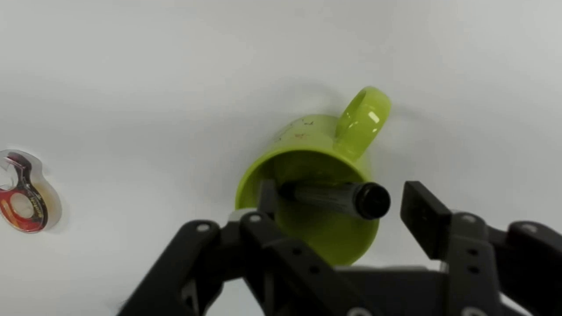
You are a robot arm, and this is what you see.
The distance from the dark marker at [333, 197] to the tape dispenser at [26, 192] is 13.8 inches.
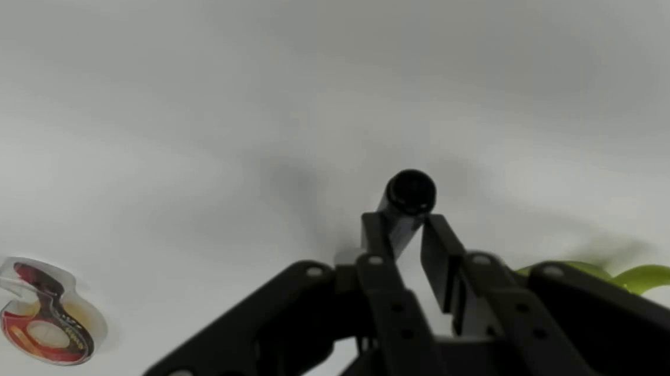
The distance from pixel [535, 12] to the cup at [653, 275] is 5.6 inches.
